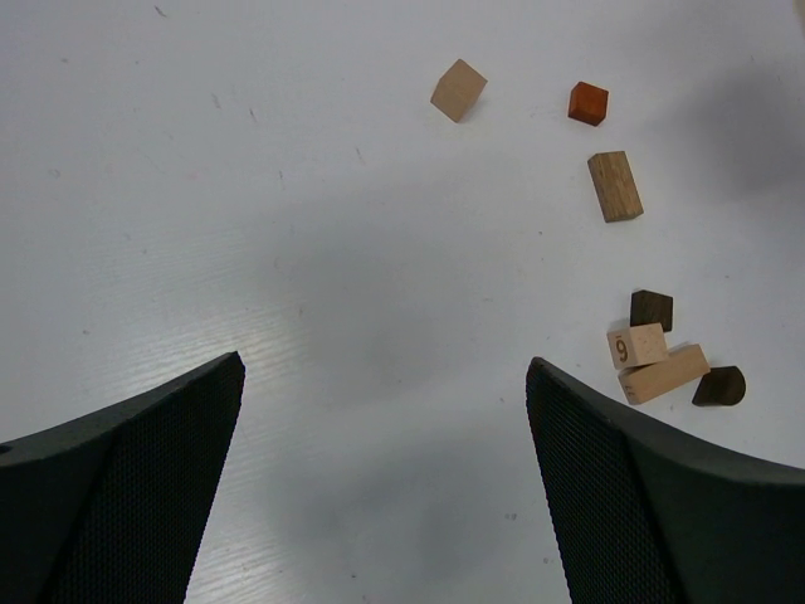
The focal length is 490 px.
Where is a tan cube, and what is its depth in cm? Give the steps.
Location: (459, 87)
Edges: (441, 77), (473, 103)
Size in pixels = √((473 - 441)² + (103 - 77)²) = 41 px
Real size ≈ 3.3 cm
Depth = focal length · real size / size in pixels = 490 · 3.3 / 41 = 39.4 cm
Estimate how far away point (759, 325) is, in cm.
43.7
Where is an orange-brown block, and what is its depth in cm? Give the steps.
Location: (588, 100)
Edges: (571, 98), (606, 110)
Size in pixels = √((606 - 571)² + (110 - 98)²) = 37 px
Real size ≈ 3.4 cm
Depth = focal length · real size / size in pixels = 490 · 3.4 / 37 = 45.0 cm
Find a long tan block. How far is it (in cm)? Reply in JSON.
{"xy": [686, 365], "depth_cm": 39.6}
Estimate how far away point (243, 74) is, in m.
0.386
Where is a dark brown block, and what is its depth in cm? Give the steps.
Location: (652, 307)
Edges: (630, 309), (672, 312)
Size in pixels = √((672 - 630)² + (312 - 309)²) = 42 px
Real size ≈ 3.3 cm
Depth = focal length · real size / size in pixels = 490 · 3.3 / 42 = 38.5 cm
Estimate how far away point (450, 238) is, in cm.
39.2
